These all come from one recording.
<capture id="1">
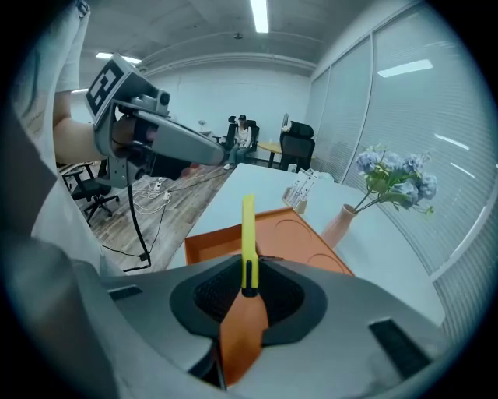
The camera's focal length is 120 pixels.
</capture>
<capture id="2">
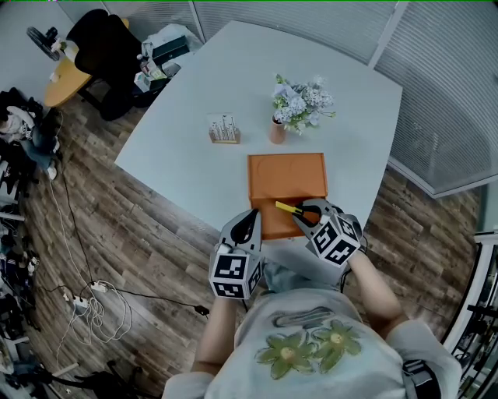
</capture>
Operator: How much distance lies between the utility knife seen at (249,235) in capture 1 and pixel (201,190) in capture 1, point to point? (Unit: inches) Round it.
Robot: approx. 77 inches
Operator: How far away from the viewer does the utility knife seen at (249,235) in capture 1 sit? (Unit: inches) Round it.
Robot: approx. 5 inches
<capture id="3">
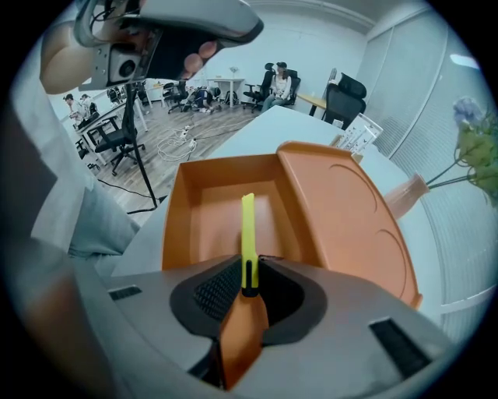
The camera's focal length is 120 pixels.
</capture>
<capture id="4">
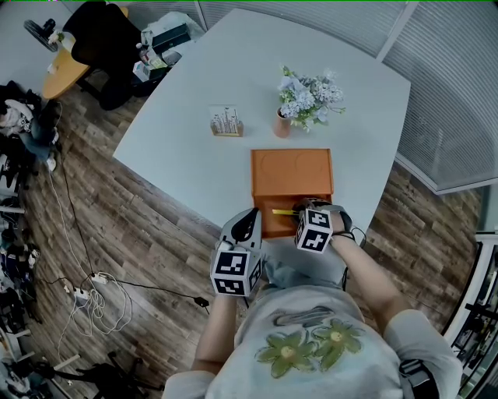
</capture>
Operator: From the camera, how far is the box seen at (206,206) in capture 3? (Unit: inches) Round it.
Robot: approx. 6 inches
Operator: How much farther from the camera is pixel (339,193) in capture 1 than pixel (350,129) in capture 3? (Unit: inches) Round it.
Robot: 15 inches
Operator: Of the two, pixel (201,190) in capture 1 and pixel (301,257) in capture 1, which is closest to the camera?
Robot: pixel (301,257) in capture 1
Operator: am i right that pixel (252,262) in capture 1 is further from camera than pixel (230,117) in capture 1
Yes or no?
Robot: no
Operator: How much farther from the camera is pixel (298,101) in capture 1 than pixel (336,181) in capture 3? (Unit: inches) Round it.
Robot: 90 inches
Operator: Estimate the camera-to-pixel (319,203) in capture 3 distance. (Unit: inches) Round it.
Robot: approx. 4 inches
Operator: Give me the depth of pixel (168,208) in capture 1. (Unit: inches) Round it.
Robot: approx. 56 inches
